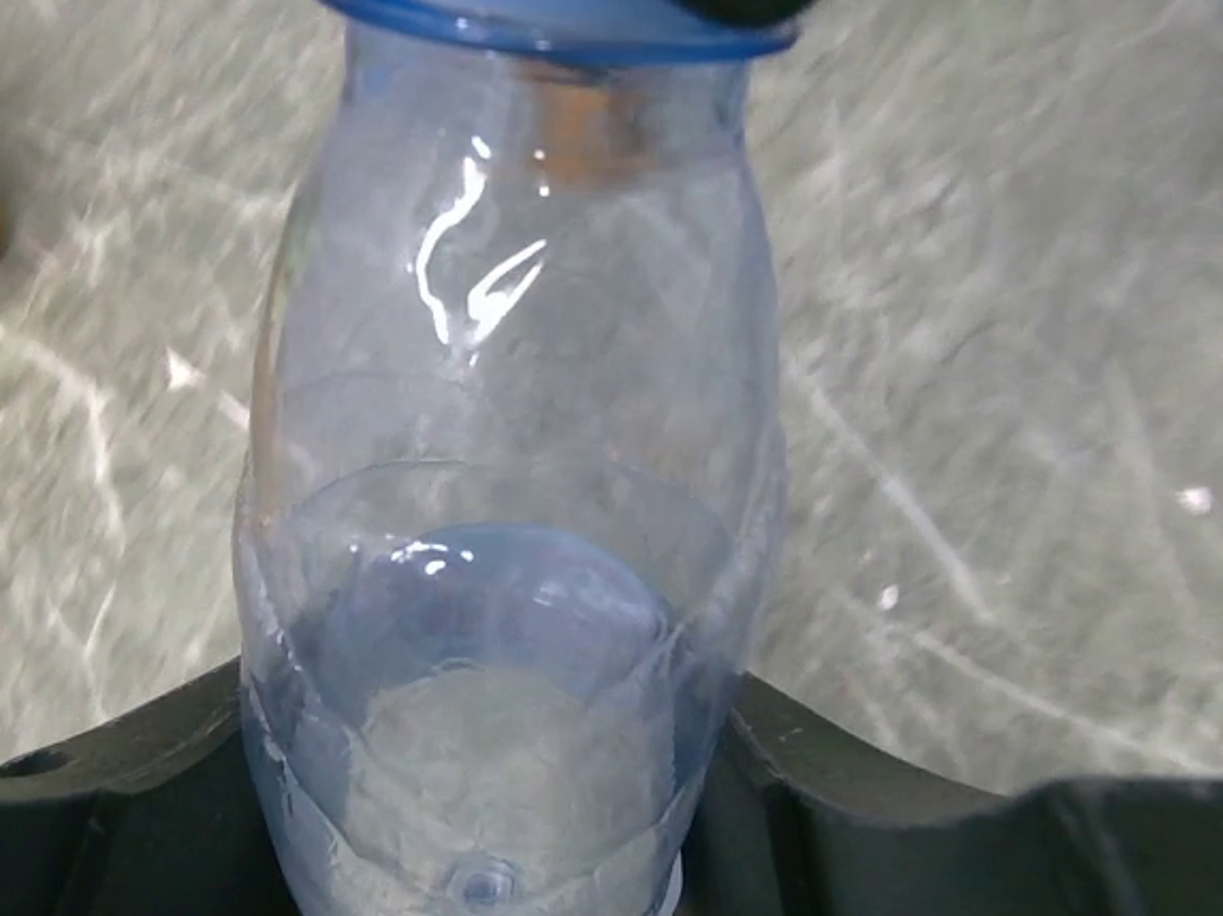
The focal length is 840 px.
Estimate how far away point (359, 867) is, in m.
0.09
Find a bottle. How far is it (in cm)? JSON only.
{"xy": [513, 485], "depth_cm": 31.9}
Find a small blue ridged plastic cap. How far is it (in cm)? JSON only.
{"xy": [628, 37], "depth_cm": 36.8}
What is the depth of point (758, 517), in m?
0.30
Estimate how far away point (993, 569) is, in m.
0.28
